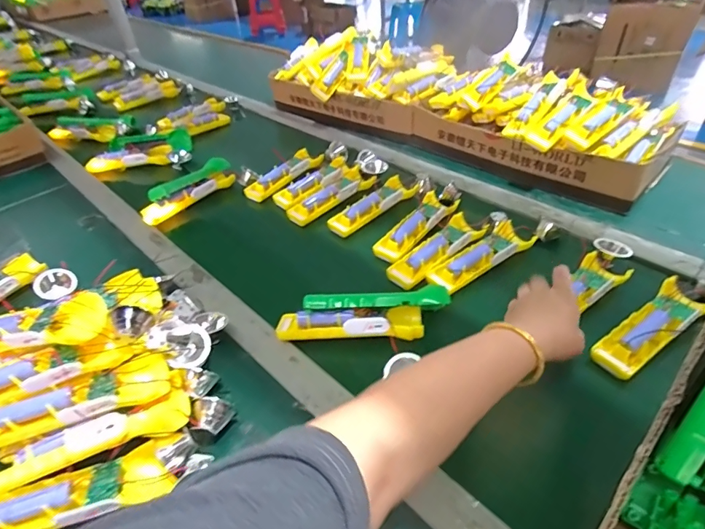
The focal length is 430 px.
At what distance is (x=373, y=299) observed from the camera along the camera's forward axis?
1.579 ft

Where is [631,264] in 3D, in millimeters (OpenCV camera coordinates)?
(354, 0, 540)

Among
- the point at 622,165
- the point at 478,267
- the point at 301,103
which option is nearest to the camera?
the point at 478,267

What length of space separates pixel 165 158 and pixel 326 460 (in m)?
0.775

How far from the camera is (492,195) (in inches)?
27.81

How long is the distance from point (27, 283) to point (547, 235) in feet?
2.342

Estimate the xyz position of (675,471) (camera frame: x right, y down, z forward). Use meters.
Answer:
(0.189, 0.121, 0.249)

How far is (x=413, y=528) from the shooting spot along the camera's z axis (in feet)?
1.091

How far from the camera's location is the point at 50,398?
0.381 metres

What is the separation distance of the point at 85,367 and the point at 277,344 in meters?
0.186

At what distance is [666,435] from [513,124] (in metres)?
0.547

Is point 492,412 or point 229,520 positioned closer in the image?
point 229,520

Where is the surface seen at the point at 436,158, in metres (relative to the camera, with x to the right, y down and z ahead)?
(0.159, -0.201, 0.806)

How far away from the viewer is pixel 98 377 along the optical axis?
402mm

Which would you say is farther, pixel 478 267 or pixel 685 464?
pixel 478 267

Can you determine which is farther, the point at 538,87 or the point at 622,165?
the point at 538,87

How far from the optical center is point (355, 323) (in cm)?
47.1

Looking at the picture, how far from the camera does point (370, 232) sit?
26.16 inches

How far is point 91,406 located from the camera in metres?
0.377

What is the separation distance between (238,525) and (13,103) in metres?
1.463

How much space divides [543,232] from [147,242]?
0.591 meters

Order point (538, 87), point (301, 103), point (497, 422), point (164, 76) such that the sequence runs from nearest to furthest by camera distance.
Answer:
point (497, 422), point (538, 87), point (301, 103), point (164, 76)

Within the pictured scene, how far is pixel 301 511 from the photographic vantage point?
0.656ft
